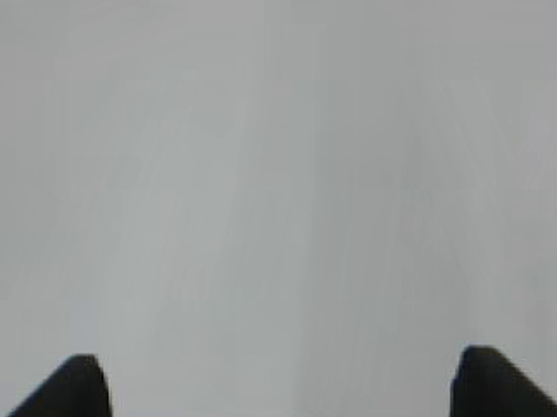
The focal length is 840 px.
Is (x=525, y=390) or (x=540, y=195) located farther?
(x=540, y=195)

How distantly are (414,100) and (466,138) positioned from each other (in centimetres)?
3.1

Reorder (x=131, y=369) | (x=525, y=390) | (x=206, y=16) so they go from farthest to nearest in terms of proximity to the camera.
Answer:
1. (x=206, y=16)
2. (x=131, y=369)
3. (x=525, y=390)

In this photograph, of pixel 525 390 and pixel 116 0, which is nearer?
pixel 525 390

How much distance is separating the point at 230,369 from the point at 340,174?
4.05 inches

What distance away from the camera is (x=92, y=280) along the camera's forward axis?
0.327 metres

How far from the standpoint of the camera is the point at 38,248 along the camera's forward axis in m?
0.335

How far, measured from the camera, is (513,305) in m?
0.327

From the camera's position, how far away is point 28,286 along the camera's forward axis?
325mm

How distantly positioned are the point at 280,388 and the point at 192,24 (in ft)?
0.648

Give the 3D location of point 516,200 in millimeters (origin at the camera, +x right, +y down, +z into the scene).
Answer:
(101, -3, 358)

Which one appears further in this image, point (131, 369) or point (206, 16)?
point (206, 16)

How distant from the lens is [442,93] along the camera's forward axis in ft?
1.294

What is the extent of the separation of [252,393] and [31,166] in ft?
0.459

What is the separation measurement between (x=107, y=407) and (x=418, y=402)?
0.673 ft

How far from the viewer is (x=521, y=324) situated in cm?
32.2

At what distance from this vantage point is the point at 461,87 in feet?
1.306

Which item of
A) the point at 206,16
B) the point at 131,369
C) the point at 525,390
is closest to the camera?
the point at 525,390

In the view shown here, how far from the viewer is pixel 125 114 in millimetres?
381

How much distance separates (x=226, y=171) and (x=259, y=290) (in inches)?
2.41

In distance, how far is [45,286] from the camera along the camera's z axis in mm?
325

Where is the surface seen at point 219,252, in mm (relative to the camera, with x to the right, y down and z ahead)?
(-23, 18, 337)

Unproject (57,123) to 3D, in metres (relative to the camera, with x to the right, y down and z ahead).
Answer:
(-0.097, -0.037, 0.376)
